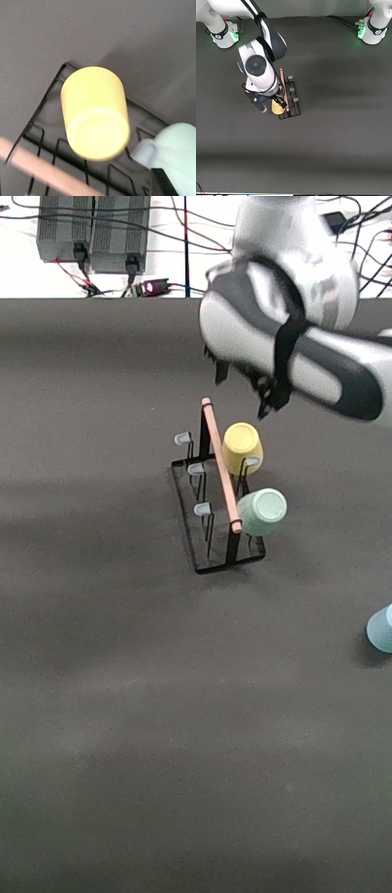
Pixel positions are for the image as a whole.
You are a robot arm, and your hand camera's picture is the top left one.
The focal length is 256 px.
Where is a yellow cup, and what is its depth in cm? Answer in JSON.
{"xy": [95, 113], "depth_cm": 22.1}
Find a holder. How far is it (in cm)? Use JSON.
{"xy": [52, 93], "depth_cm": 37.6}
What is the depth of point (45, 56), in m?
0.365
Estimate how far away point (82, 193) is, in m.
0.214
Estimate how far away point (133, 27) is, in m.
0.357
